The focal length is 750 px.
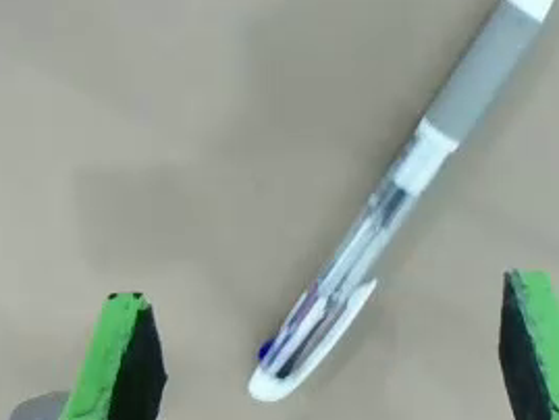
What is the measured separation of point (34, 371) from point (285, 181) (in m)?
0.10

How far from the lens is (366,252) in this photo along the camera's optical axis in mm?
192

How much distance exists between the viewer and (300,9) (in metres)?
0.17

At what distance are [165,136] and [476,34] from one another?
8.1cm

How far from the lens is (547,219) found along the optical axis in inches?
7.56

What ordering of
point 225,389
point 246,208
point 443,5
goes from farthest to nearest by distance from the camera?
point 225,389 → point 246,208 → point 443,5

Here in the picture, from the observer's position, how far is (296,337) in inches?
7.99

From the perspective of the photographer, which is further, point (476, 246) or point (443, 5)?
point (476, 246)

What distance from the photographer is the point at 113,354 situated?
12.3 centimetres

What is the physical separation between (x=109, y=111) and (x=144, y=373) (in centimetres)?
7.9

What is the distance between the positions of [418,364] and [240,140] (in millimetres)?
83

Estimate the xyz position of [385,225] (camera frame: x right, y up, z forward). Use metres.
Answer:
(0.026, -0.004, 0.188)

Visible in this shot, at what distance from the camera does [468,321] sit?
0.677 feet

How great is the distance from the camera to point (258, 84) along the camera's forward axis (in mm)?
183

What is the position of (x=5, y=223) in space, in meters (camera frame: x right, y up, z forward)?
(-0.077, -0.005, 0.204)

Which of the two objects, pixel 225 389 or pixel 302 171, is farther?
pixel 225 389

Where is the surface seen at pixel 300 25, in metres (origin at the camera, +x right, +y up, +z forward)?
(0.005, 0.044, 0.176)

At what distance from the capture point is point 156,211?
0.651 feet

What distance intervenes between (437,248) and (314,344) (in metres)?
0.04

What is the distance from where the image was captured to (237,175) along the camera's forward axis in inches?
7.59

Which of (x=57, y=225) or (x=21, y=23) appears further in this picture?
(x=57, y=225)

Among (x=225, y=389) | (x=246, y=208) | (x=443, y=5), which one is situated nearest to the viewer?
(x=443, y=5)

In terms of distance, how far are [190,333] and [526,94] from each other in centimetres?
11.3
